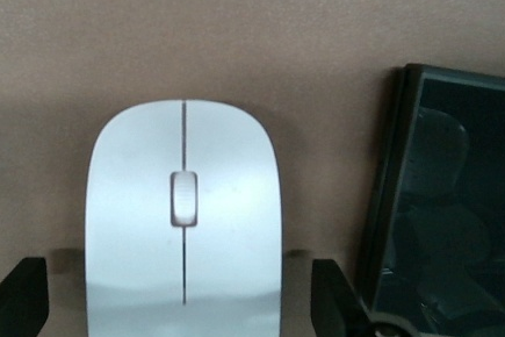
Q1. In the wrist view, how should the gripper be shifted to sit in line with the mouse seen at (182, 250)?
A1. right 0.1 inches, up 1.1 inches

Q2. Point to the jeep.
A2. no jeep in this image

